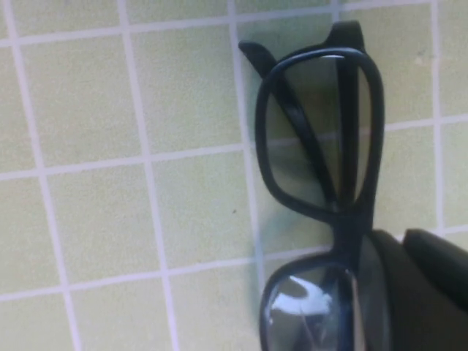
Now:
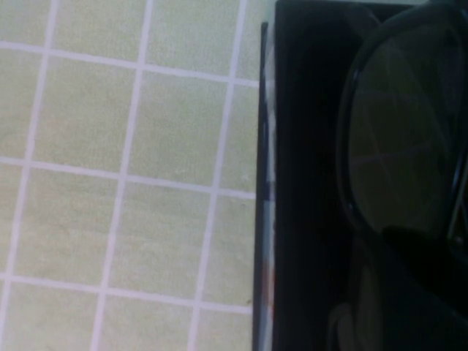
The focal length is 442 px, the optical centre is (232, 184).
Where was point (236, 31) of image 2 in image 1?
out of view
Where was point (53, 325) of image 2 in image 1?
out of view
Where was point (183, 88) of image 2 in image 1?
out of view
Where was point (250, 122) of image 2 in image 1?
out of view
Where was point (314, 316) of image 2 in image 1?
out of view
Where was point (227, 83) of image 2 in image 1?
out of view
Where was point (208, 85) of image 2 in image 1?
out of view
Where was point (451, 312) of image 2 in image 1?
on the gripper
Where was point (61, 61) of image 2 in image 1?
out of view
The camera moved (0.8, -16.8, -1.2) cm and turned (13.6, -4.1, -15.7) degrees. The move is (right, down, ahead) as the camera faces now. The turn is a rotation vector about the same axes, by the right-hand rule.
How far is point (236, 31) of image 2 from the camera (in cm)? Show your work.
Same point in image 1: out of view, so can't triangulate
Depth ≈ 20.3 cm
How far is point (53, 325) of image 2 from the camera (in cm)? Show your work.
Same point in image 1: out of view, so can't triangulate
Depth ≈ 19.4 cm
